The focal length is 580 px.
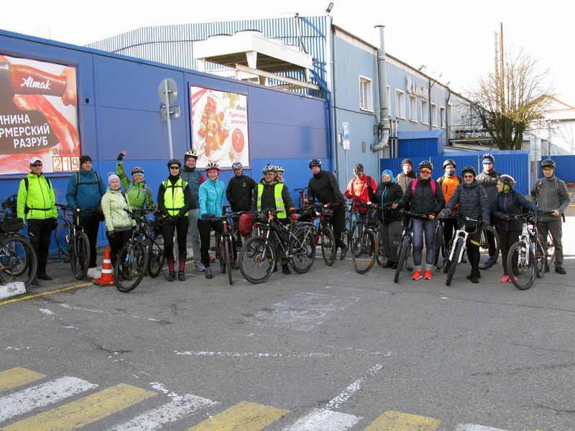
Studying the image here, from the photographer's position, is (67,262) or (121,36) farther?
(121,36)

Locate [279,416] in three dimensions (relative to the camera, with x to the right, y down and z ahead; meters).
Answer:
(-0.05, 1.40, 4.04)

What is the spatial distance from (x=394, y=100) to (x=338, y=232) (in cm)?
2134

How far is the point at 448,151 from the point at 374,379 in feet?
98.2

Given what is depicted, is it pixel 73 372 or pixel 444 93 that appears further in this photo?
pixel 444 93

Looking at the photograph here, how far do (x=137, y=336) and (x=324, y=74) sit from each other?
18873 mm

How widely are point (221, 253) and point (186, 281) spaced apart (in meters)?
0.73

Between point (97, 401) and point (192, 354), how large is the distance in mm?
1251

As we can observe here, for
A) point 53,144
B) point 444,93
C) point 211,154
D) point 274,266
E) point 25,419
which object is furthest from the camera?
point 444,93

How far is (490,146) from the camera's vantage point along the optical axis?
147 ft

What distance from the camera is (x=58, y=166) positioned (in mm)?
11539

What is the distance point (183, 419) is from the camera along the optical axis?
13.1ft

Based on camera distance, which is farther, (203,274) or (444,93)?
(444,93)

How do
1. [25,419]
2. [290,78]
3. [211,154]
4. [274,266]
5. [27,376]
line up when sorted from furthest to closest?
[290,78], [211,154], [274,266], [27,376], [25,419]

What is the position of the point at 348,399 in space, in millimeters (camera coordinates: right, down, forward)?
(458, 1369, 4332)

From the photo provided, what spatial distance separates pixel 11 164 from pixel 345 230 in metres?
6.32

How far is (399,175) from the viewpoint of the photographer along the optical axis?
38.3ft

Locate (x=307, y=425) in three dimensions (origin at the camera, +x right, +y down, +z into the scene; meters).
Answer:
(0.13, 1.41, 3.88)

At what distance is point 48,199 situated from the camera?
903 cm

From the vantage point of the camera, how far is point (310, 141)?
845 inches

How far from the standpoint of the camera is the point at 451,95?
4350cm

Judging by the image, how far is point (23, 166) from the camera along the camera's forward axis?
425 inches

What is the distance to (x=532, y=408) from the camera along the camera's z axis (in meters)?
4.09
